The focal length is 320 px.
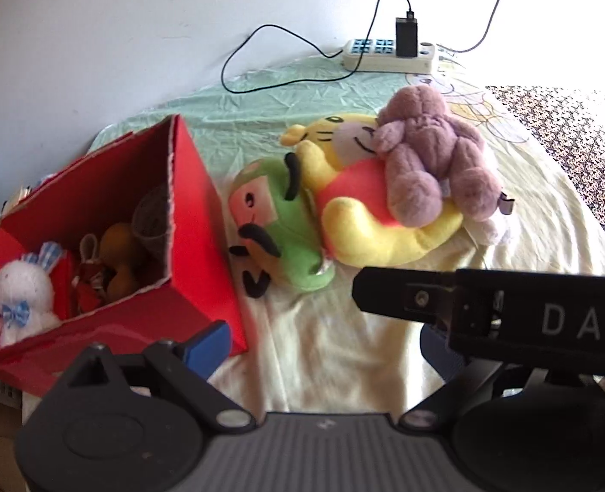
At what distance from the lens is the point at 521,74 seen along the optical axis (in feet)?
1.99

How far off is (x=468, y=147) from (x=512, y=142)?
8.03 inches

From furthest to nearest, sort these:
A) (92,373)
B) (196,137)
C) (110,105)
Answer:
1. (110,105)
2. (196,137)
3. (92,373)

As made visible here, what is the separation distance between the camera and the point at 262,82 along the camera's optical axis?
52.8 centimetres

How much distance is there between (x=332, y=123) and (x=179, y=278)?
7.85 inches

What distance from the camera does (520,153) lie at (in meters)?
0.33

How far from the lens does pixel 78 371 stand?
0.07 m

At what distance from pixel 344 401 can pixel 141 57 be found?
65.7 centimetres

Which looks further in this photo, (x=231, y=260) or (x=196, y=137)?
(x=196, y=137)

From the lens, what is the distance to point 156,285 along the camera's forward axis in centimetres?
16.0

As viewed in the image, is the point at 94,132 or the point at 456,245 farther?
the point at 94,132

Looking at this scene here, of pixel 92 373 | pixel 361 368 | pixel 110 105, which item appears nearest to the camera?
pixel 92 373

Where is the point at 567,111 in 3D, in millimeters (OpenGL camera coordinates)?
(667, 351, -549)

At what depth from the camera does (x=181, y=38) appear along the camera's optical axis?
48.3 cm

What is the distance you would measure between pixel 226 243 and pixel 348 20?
0.50m

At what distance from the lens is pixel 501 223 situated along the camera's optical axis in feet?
0.75

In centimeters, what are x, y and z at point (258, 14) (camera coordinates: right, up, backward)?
(-9.1, 42.9, -47.7)

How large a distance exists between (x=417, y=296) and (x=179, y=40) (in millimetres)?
626

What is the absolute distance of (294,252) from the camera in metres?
0.25

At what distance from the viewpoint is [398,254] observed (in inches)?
9.95

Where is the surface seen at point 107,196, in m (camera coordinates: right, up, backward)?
(-0.219, 0.055, -0.307)

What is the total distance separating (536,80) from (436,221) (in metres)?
0.80

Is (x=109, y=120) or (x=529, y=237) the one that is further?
(x=109, y=120)
